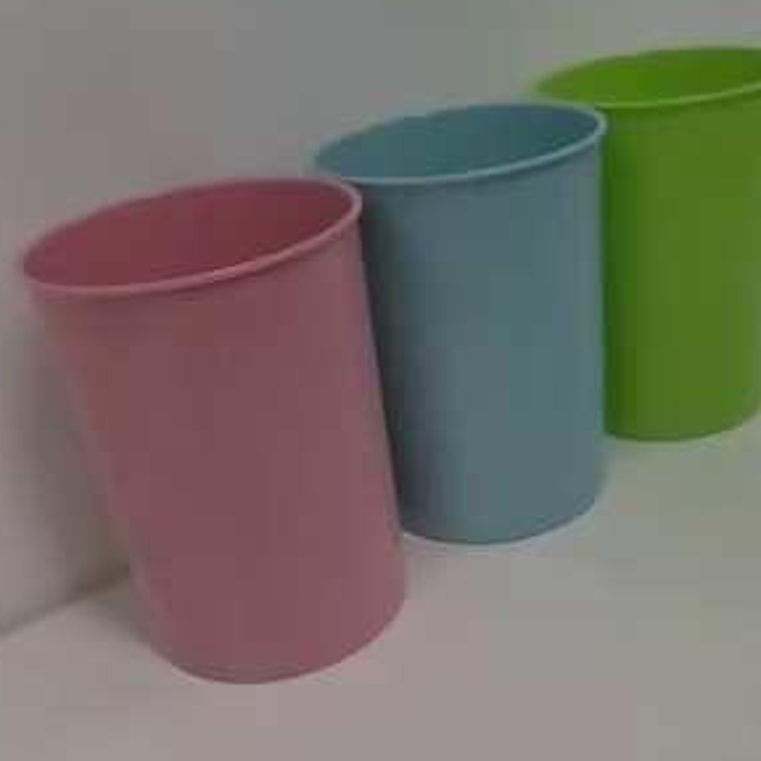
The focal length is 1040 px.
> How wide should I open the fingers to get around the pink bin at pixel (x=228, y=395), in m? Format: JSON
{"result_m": 0.144}
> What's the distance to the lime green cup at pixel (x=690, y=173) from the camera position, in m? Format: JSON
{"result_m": 0.606}
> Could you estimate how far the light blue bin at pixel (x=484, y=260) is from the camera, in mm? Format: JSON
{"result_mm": 533}
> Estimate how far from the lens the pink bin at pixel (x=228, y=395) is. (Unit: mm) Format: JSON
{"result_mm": 461}
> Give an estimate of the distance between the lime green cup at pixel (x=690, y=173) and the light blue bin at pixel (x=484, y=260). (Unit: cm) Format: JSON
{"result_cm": 16.1}
